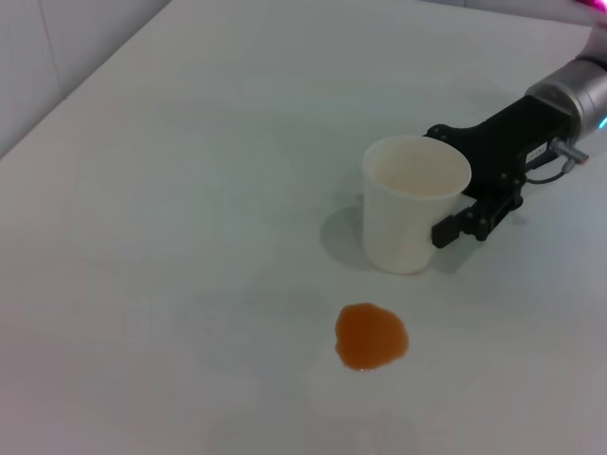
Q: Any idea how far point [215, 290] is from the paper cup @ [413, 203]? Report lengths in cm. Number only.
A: 15
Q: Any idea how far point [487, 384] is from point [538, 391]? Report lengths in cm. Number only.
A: 3
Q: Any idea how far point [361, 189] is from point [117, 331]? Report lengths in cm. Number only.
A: 23
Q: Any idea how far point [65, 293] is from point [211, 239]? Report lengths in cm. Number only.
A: 11
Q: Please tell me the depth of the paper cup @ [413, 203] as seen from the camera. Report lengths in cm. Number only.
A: 37
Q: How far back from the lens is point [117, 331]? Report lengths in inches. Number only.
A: 15
